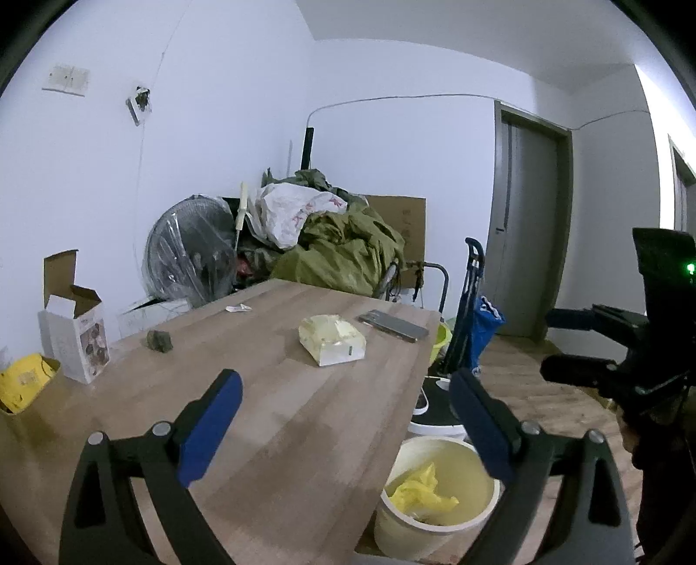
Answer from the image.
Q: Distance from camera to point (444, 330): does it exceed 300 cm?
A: nope
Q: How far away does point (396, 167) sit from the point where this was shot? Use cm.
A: 191.9 cm
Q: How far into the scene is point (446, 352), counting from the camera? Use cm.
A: 156.5 cm
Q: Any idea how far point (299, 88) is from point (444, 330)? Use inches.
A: 81.4 in
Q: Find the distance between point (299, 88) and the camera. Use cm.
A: 164.7 cm
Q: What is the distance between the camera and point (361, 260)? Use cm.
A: 96.2 cm
